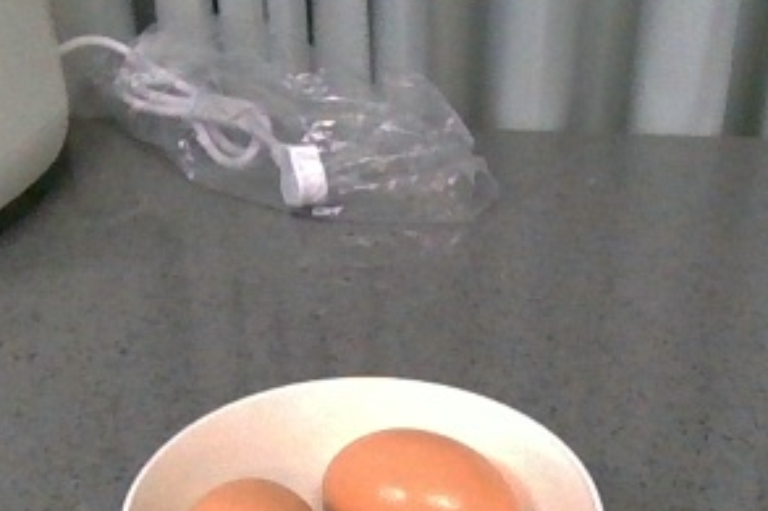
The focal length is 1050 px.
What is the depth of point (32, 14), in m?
0.498
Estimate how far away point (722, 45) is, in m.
0.630
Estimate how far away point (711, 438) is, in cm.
36.8
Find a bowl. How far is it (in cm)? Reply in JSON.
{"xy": [281, 433], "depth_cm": 30.0}
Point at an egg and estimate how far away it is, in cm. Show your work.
Pixel: (410, 493)
Edges: (322, 490), (518, 504)
Span in pixels = √((518 - 322)² + (504 - 490)²) = 196 px
Actual span ≈ 5.4 cm
Depth = focal length · actual span / span in pixels = 1050 · 5.4 / 196 = 28.9 cm
